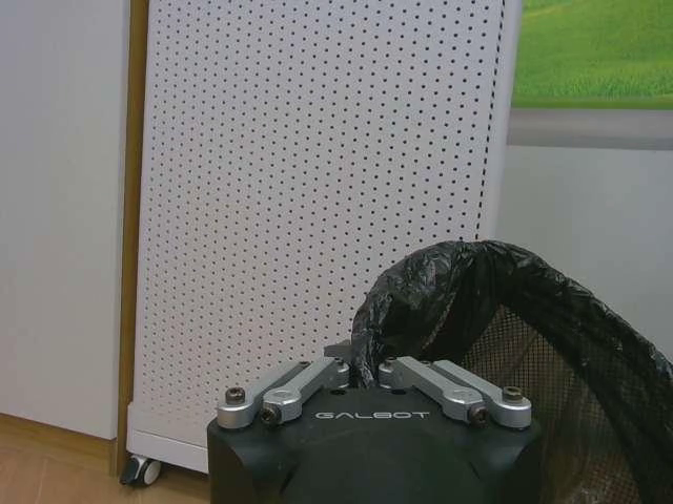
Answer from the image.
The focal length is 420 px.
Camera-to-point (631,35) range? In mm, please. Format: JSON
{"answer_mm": 881}
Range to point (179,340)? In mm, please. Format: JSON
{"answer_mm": 660}
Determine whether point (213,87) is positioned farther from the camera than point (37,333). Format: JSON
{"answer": false}
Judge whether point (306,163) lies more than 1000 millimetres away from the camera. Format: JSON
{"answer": false}
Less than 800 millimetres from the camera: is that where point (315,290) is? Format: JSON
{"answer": true}
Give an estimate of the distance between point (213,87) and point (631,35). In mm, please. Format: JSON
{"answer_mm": 885}
